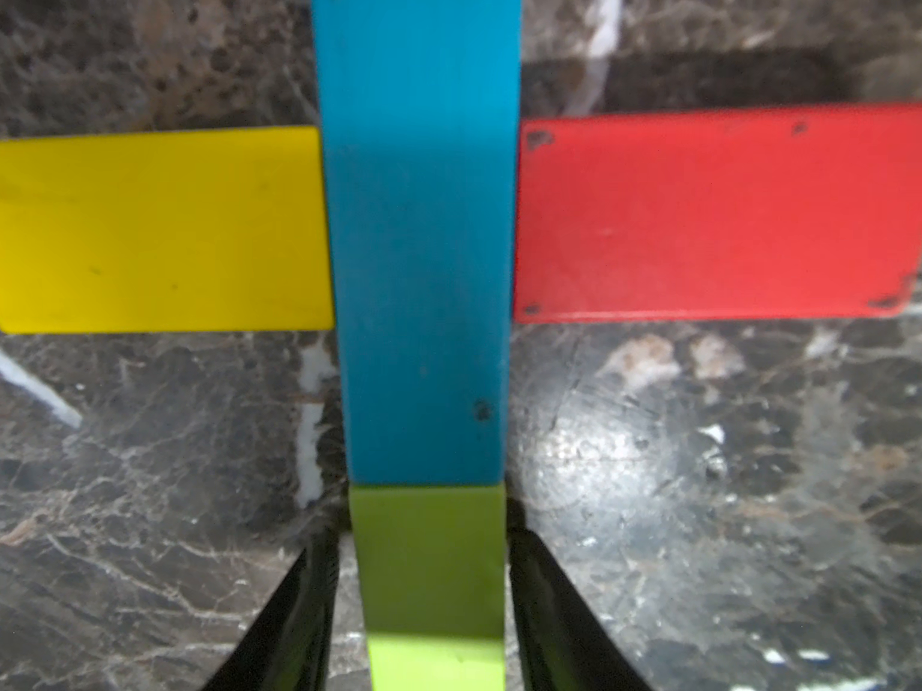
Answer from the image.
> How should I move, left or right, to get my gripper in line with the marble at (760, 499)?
Confirmed: right.
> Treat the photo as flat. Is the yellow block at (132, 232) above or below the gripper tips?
The yellow block at (132, 232) appears above the gripper tips in the photo.
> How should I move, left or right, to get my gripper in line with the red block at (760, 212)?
Confirmed: right.
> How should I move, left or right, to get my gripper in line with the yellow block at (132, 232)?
Confirmed: left.
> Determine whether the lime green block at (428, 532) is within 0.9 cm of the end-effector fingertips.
nope
